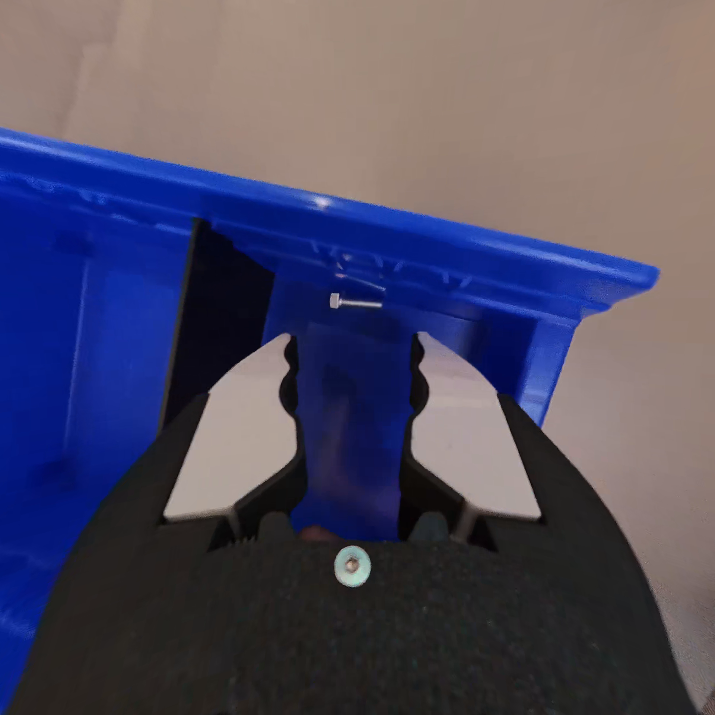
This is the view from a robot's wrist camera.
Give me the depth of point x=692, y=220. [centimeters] around 15.7 centimeters
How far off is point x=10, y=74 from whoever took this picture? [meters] around 0.197 meters
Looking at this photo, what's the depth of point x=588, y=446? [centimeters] around 17.6 centimeters
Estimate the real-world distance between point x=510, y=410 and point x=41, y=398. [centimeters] around 27.4 centimeters
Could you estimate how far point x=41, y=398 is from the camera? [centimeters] around 19.6 centimeters
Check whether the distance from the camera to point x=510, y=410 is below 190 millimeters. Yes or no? yes
